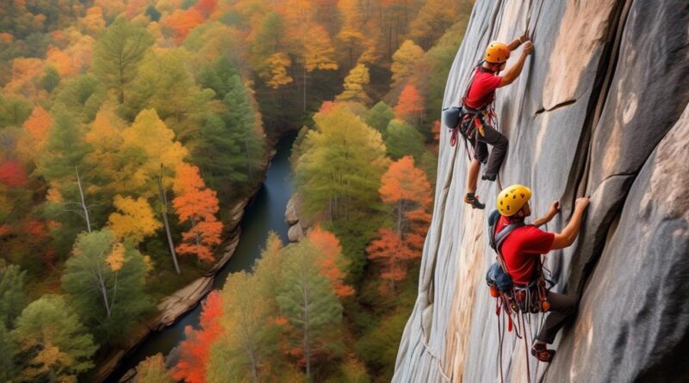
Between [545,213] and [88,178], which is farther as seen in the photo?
[88,178]

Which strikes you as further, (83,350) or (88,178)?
(88,178)

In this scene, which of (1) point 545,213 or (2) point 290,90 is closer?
(1) point 545,213

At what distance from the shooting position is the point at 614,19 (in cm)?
478

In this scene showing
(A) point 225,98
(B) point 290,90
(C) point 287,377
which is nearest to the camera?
(C) point 287,377

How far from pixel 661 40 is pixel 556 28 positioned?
1.87 metres

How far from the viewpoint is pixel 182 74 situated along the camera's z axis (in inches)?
1198

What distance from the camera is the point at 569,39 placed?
5.31 meters

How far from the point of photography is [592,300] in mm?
4496

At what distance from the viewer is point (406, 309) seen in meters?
21.9

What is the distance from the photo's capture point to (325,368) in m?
20.8

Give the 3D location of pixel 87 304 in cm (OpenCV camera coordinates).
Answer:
(-1033, 453, 2169)

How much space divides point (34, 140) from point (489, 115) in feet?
86.5

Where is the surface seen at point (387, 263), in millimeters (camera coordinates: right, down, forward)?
(1949, 3242, 24188)

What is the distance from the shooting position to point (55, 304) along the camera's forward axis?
1908 cm

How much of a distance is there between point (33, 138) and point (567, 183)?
2811 cm

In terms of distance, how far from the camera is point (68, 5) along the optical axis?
5056 cm

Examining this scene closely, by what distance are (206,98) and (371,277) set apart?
47.7 ft

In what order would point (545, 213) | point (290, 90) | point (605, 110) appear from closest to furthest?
point (605, 110) < point (545, 213) < point (290, 90)

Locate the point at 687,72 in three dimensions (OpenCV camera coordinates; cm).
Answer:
(242, -84, 381)

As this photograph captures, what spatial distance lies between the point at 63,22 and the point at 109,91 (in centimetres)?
2441

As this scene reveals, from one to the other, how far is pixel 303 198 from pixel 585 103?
946 inches

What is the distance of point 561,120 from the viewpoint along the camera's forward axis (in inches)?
209
